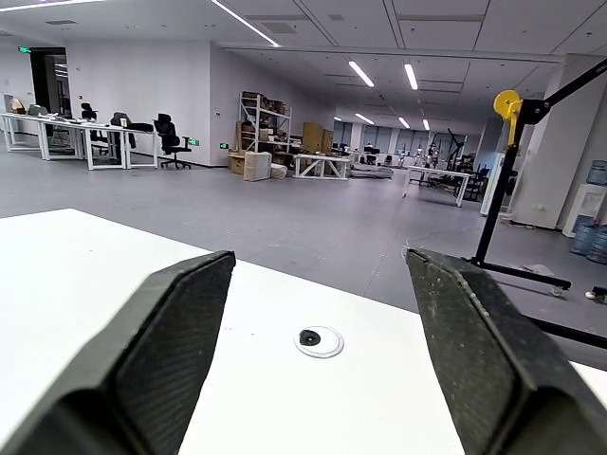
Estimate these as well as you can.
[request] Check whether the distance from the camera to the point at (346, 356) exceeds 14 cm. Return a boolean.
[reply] True
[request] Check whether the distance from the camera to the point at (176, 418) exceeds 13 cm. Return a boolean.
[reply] False
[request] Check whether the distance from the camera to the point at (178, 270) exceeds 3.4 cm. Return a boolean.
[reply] True
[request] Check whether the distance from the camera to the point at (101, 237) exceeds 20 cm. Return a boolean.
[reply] True
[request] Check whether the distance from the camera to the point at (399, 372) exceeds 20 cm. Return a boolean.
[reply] True
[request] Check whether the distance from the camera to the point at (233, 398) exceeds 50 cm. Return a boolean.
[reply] False
